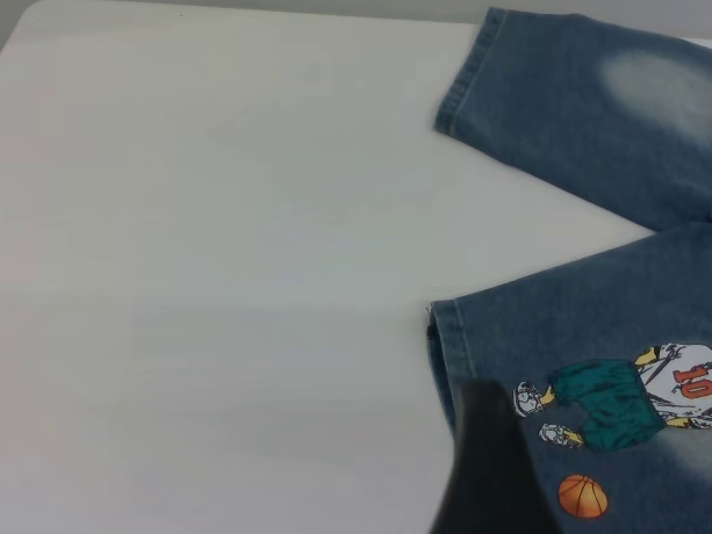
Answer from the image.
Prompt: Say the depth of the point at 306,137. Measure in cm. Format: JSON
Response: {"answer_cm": 60.8}

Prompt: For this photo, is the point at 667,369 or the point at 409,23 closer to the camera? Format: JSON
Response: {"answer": "point at 667,369"}

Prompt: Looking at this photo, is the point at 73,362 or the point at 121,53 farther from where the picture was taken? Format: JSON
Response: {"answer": "point at 121,53"}

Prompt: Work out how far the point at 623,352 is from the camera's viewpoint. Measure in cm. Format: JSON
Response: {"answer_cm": 49.1}

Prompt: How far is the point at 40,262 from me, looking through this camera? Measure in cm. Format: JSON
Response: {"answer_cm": 52.4}

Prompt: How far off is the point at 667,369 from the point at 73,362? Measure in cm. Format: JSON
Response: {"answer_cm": 39.9}

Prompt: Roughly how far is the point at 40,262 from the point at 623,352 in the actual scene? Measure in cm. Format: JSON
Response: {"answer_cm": 41.9}

